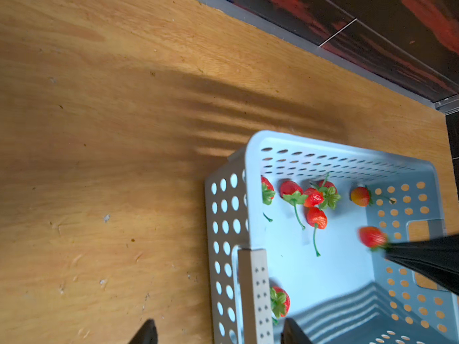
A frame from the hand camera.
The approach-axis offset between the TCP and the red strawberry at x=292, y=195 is sixteen centimetres.
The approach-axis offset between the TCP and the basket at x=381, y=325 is fourteen centimetres.
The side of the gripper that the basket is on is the right.
